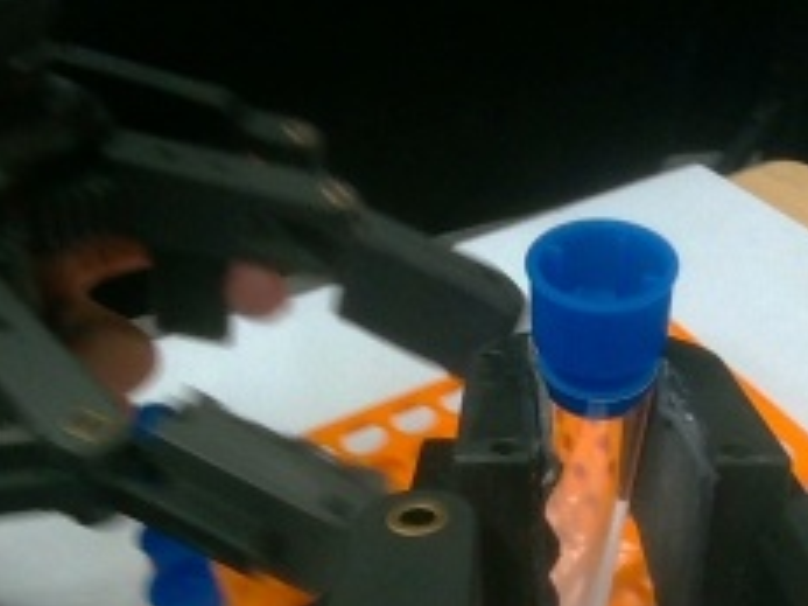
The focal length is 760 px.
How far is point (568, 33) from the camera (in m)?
1.202
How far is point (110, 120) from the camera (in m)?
0.159
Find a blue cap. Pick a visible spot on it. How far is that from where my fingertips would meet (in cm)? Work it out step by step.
Where the fingertips would meet: pixel (572, 404), depth ≈ 11.2 cm
Blue cap: pixel (603, 313), depth ≈ 6.6 cm
Forward = object depth - fingertip depth = 6.6 - 11.2 = -4.6 cm
Right of the fingertips ≈ -0.1 cm
Down from the fingertips ≈ -1.1 cm
Total distance = √(forward² + right² + down²) = √((-4.6)² + (-0.1)² + (-1.1)²) = 4.7 cm
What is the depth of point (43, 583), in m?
0.329
